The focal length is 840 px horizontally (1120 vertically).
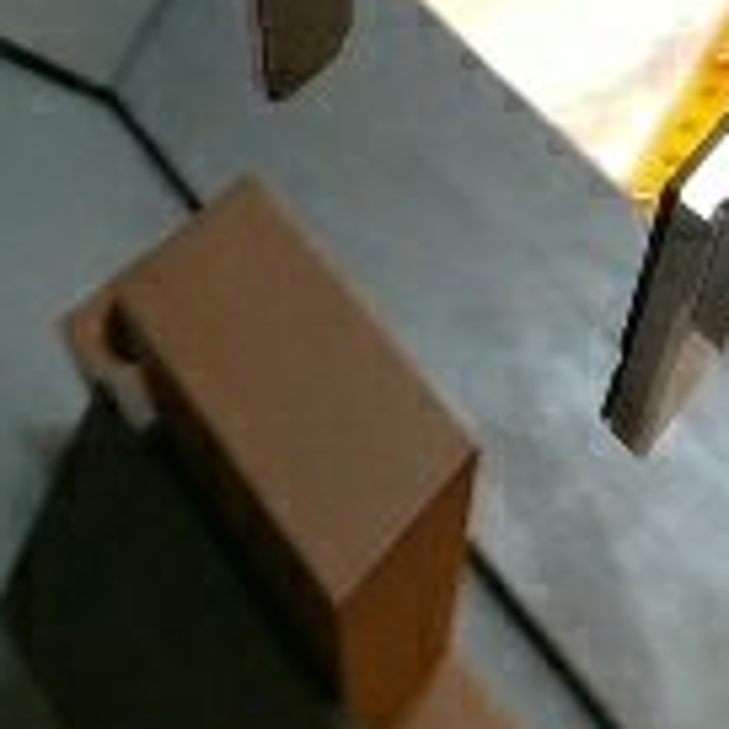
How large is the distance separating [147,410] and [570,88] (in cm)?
49.0

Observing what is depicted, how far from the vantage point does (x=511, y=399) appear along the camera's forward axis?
41.5cm

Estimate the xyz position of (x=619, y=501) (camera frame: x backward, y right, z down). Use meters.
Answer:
(-0.392, 0.121, 0.049)

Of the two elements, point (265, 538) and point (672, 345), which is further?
point (265, 538)

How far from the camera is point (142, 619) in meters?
0.166

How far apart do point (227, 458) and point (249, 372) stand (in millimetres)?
11

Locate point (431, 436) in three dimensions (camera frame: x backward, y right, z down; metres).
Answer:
(-0.132, 0.011, 0.009)

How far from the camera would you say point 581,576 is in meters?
0.374

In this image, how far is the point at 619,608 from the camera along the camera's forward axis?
0.368 meters

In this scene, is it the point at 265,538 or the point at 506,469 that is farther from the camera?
the point at 506,469

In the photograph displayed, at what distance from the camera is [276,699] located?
15.0 cm

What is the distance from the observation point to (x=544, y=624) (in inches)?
14.32

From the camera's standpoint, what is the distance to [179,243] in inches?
5.87

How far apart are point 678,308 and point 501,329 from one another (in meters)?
0.330

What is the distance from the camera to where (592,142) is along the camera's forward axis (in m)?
0.595

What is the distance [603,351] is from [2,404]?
298mm

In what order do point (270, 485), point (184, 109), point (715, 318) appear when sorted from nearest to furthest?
point (715, 318) → point (270, 485) → point (184, 109)

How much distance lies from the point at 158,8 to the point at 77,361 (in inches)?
14.02

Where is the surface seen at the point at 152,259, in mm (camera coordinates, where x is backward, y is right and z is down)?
(-148, -37, -14)

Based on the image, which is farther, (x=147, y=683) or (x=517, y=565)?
(x=517, y=565)

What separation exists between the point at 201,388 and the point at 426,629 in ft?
0.196

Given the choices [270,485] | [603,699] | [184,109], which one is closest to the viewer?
[270,485]

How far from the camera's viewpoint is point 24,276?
11.68 inches
